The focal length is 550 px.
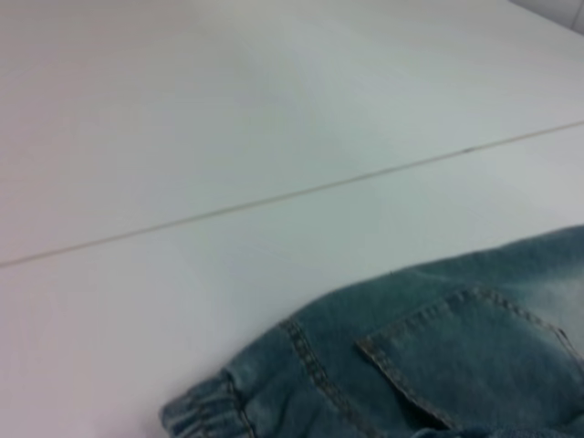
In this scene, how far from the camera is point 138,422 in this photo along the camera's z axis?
299 mm

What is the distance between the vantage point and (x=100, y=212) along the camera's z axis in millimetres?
426

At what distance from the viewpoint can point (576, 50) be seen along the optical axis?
2.865 feet

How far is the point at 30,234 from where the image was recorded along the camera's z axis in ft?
1.305

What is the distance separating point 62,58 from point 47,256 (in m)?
0.327

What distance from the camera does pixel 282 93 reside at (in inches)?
24.66

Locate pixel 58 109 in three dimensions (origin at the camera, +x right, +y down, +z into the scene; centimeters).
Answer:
(-21.7, -10.9, 53.7)

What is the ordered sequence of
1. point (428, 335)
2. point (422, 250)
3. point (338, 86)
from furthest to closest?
point (338, 86), point (422, 250), point (428, 335)

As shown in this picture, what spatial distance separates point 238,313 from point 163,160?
18.8 centimetres

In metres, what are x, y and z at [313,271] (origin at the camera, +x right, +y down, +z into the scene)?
(0.020, 0.036, 0.405)

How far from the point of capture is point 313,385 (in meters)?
0.318

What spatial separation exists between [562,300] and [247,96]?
0.371 meters

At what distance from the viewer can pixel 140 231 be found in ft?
1.363

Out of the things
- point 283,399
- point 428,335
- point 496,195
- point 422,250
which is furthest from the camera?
point 496,195

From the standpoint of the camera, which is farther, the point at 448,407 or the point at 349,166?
the point at 349,166

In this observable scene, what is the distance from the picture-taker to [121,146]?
500 millimetres

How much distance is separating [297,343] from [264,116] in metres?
0.308

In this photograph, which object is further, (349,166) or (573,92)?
(573,92)

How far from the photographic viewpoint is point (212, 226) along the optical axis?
0.429 m

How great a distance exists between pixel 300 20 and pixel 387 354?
1.999ft

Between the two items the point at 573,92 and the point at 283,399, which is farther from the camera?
the point at 573,92

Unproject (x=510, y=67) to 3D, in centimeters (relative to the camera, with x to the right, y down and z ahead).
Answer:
(31.0, -21.4, 77.6)

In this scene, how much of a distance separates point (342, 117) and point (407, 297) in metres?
0.275
